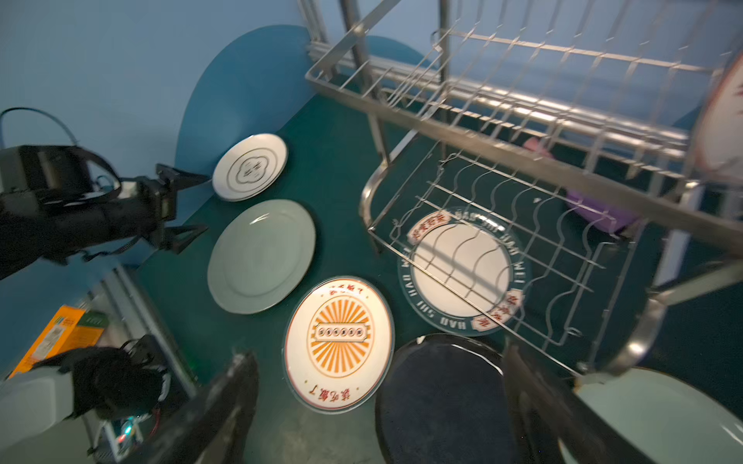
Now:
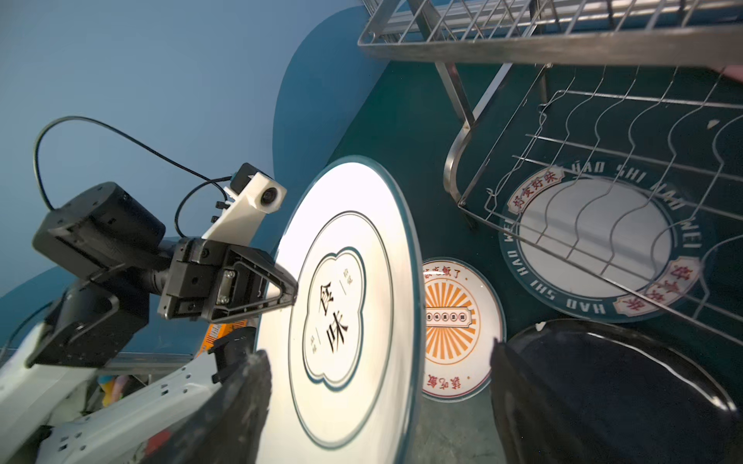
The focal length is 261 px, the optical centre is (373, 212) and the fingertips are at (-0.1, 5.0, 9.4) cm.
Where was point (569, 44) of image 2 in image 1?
[453, 134]
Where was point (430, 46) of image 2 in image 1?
[365, 102]
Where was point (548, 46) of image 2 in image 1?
[442, 131]
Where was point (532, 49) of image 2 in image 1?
[432, 129]
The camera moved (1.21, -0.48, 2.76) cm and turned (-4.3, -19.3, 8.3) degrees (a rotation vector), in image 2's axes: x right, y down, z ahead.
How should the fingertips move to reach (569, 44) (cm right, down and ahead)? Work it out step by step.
Match in image 1: (453, 134)
Lens distortion: small, but non-square pixels can throw off triangulation
Estimated depth ≈ 9.5 cm
Right of the camera ≈ 7.2 cm
Down from the camera ≈ -5.7 cm
From the fingertips = (right, down, depth) - fingertips = (7.2, -5.7, 9.5) - (-0.1, 5.0, 9.4) = (7.3, -10.7, 0.1) cm
Between the fingers? no
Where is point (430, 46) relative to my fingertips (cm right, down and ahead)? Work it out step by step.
Match in image 1: (365, 102)
Lens distortion: small, but non-square pixels can throw off triangulation
Estimated depth ≈ 14.3 cm
Right of the camera ≈ 3.1 cm
Down from the camera ≈ -8.5 cm
From the fingertips = (right, down, depth) - fingertips = (3.1, -8.5, 14.3) - (-0.1, 5.0, 9.4) = (3.2, -13.5, 4.9) cm
Between the fingers? no
